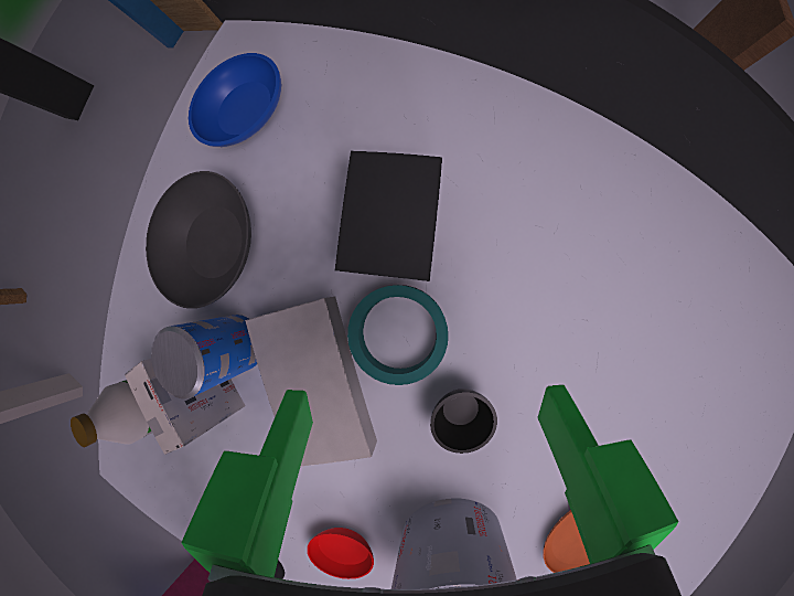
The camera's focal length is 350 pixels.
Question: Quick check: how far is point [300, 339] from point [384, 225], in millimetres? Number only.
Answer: 140

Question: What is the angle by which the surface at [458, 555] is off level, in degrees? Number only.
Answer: 88

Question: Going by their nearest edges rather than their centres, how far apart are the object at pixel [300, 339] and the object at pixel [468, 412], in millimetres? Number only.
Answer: 67

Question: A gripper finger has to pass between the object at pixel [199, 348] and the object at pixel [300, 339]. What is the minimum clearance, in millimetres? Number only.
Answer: 5

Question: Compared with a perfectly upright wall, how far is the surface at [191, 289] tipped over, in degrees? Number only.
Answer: 42

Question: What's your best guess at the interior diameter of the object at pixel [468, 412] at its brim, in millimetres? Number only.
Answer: 57

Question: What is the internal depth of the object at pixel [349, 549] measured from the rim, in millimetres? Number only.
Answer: 20

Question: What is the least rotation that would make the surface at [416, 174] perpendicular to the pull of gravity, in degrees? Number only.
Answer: 0

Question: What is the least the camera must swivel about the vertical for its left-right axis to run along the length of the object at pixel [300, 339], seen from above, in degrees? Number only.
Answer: 75

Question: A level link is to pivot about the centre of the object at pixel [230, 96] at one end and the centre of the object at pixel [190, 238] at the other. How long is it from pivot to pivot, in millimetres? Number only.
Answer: 175

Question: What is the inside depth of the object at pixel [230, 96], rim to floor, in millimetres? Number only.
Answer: 32

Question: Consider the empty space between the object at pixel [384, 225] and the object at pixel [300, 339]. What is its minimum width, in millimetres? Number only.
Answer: 33

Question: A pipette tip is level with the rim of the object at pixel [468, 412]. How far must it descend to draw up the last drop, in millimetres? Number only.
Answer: 41

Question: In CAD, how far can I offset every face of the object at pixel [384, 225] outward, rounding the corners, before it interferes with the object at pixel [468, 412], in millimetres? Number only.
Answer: 106

